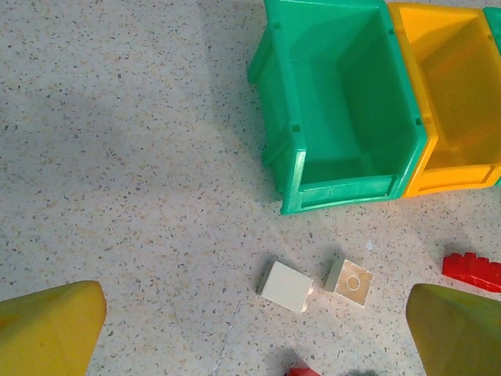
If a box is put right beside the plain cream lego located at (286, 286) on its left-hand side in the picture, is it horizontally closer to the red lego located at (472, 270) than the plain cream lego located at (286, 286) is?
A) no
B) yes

A

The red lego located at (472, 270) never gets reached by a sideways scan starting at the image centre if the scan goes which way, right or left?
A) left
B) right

A

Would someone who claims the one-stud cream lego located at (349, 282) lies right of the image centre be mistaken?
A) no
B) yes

A

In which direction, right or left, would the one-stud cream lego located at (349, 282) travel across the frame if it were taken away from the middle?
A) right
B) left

A

